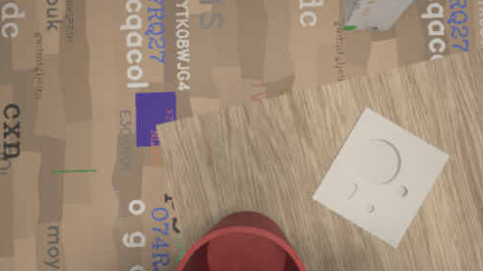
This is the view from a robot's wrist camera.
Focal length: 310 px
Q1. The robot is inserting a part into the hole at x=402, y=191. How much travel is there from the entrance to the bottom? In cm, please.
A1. approx. 0.7 centimetres

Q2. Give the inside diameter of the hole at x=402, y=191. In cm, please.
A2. approx. 1.1 centimetres

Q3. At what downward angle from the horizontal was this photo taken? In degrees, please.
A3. approx. 82 deg

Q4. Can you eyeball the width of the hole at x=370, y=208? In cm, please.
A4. approx. 0.8 centimetres

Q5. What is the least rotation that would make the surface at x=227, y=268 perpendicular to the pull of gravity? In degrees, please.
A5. approx. 0 deg

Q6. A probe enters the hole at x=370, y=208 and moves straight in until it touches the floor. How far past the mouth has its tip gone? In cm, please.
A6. approx. 0.5 centimetres

